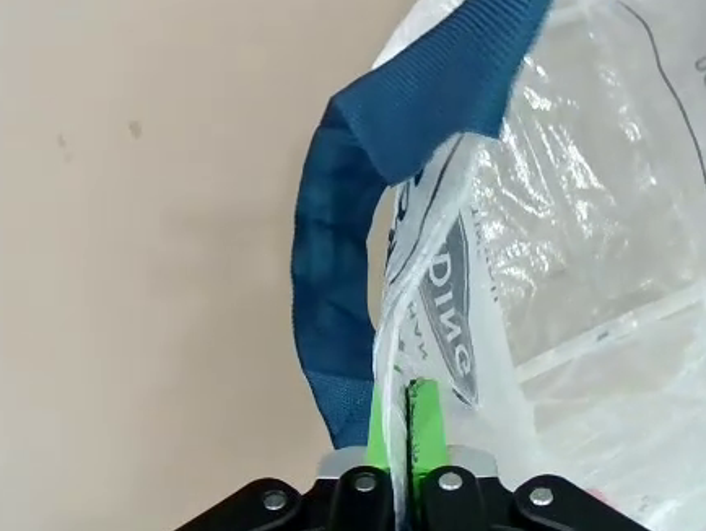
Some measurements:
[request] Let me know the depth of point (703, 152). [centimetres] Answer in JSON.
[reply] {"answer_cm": 31.7}
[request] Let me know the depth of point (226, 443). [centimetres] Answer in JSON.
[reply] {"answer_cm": 39.3}
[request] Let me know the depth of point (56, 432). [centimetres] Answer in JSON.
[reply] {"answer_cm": 39.3}
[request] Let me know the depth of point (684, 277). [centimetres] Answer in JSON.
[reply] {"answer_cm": 34.9}
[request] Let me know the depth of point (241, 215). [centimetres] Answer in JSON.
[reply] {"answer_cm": 38.2}
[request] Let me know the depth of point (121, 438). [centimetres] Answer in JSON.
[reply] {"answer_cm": 39.3}
